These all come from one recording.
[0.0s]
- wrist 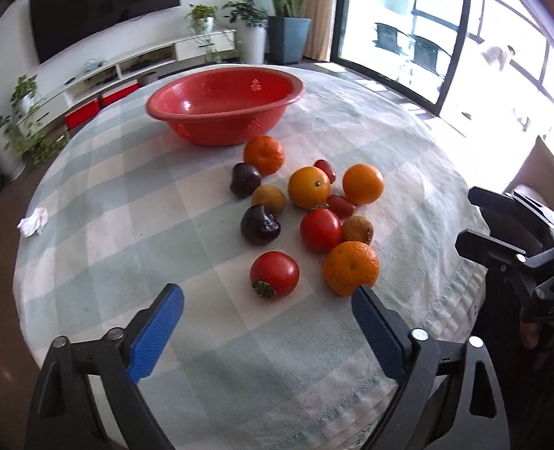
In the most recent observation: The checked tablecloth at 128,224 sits 185 mm from the camera.
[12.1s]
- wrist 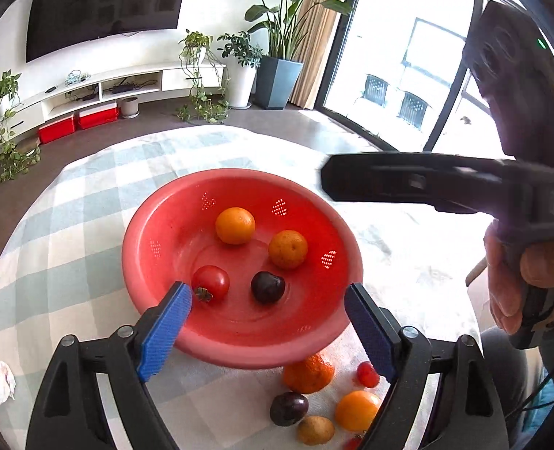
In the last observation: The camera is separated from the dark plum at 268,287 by 193 mm.
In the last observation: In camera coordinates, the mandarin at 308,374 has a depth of 136 mm.
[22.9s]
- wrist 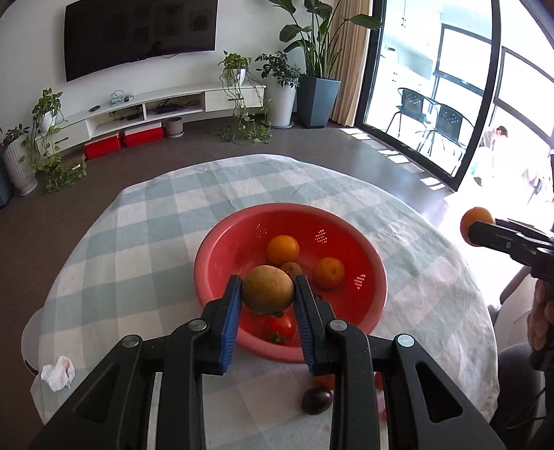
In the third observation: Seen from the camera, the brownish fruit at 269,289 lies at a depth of 106 mm.
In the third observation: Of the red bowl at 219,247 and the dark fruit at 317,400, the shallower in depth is the dark fruit.
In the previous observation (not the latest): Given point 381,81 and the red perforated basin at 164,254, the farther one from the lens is point 381,81.
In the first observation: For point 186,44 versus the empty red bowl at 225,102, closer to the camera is the empty red bowl at 225,102.
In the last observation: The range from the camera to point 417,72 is 1686 mm.
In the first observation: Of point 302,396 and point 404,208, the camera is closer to point 302,396.
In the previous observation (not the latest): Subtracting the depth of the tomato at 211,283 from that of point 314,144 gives 1540 mm.
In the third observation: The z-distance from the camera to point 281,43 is 1746 mm.
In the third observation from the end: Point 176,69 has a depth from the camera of 1704 mm.
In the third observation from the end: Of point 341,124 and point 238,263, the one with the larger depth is point 341,124.
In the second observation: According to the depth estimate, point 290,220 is 252 mm from the camera.
